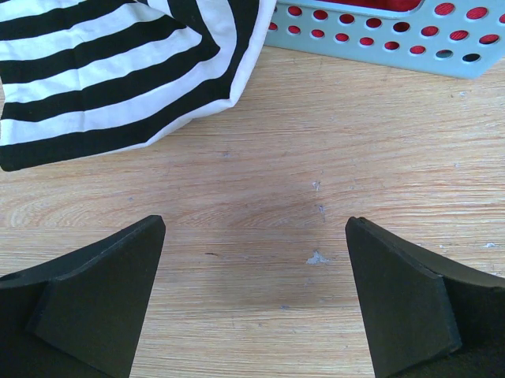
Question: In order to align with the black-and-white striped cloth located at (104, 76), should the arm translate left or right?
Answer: Should be left.

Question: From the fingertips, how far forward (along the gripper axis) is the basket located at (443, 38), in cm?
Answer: Close to 8.7 centimeters.

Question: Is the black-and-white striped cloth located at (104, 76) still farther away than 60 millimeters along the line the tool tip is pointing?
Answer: Yes.

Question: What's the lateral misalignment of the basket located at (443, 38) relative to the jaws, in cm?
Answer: Close to 11.1 centimeters right.

